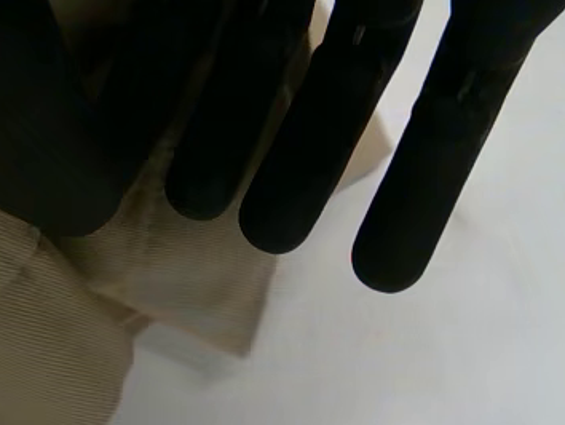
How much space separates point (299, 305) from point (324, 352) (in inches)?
0.79

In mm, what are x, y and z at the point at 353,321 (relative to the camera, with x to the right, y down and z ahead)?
(27, 43, 248)

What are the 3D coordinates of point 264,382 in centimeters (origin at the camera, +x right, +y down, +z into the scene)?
(-0.7, 6.2, 22.8)

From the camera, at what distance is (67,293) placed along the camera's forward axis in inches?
6.20

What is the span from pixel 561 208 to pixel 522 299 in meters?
0.059

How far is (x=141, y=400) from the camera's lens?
0.208 meters

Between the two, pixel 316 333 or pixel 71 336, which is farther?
pixel 316 333

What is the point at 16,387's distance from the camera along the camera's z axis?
15.5 cm

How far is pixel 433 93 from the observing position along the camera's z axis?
0.440 feet

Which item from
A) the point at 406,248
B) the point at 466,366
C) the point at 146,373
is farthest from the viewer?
the point at 466,366

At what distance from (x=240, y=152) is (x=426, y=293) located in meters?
0.146

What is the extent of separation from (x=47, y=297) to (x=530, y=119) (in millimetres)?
262

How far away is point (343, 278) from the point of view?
0.823ft

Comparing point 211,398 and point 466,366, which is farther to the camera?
point 466,366

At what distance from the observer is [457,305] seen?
0.271 m

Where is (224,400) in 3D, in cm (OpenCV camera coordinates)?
(-2.1, 6.7, 22.0)

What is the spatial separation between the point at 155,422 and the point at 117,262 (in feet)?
0.237

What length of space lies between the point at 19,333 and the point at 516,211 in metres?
0.234

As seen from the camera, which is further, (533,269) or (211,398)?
(533,269)

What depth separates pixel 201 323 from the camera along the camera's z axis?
0.193 m

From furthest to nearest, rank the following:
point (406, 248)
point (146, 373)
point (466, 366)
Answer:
point (466, 366), point (146, 373), point (406, 248)

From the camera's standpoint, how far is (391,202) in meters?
0.134

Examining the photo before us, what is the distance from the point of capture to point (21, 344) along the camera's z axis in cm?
15.3
